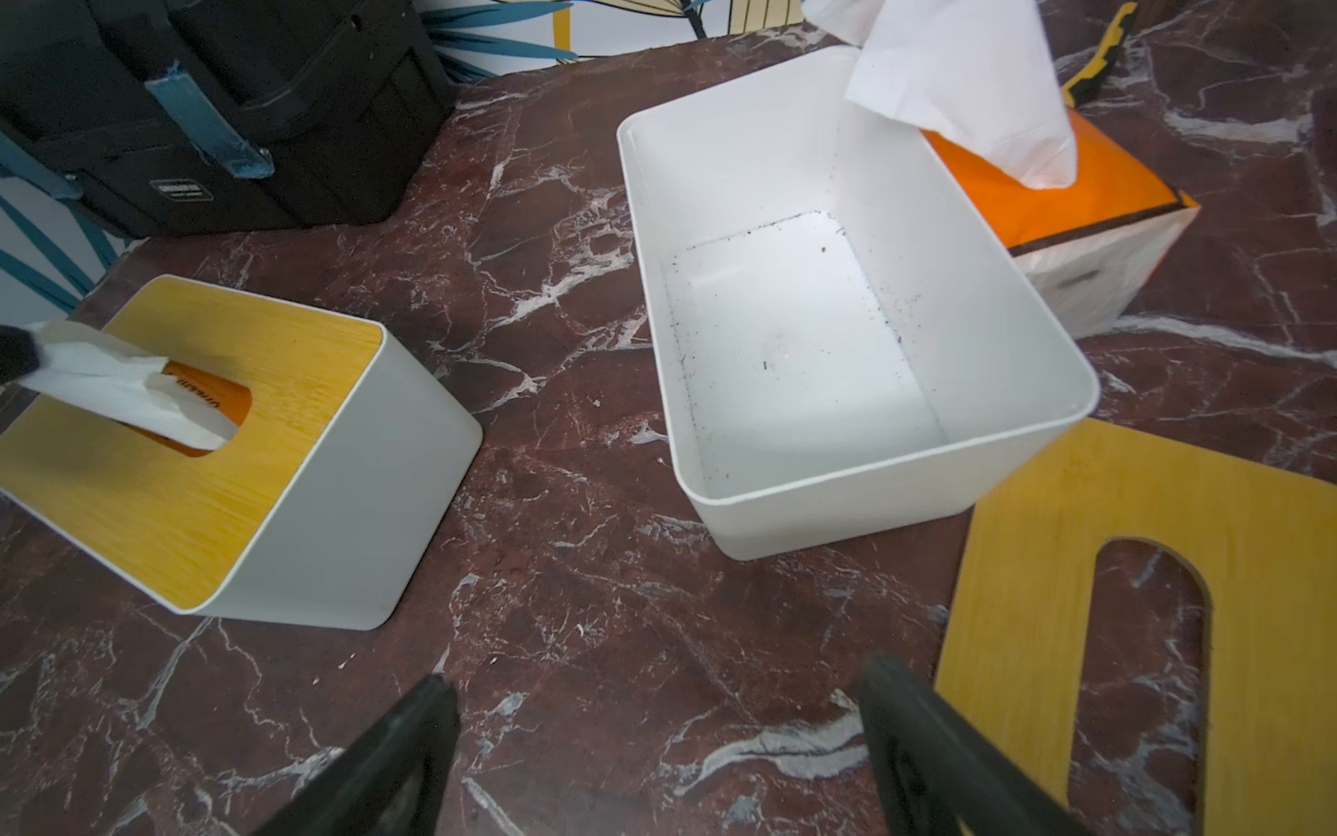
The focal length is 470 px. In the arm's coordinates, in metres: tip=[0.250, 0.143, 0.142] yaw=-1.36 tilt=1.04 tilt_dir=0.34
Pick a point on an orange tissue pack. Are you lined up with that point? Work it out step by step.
Orange tissue pack: at (1074, 195)
Going straight down, the gripper lands at: (727, 704)
Offset right in the picture ~ 0.159 m
Offset up in the picture ~ 0.159 m
Picture right, in the arm's axes = (cos(yaw), sin(yaw)) = (cos(-1.36), sin(-1.36)) = (0.209, -0.978)
Picture up, in the arm's axes = (-sin(yaw), cos(yaw)) = (0.978, 0.209)
Move = offset right * picture right + offset up * picture up = 0.159 * (0.209, -0.978) + 0.159 * (0.978, 0.209) = (0.189, -0.122) m
Goal = tip + move = (0.250, 0.143) + (0.189, -0.122) = (0.439, 0.021) m
Length of the move = sqrt(0.189**2 + (-0.122)**2) = 0.225 m
Lined up (within 0.02 m)? 0.225 >= 0.02, so no
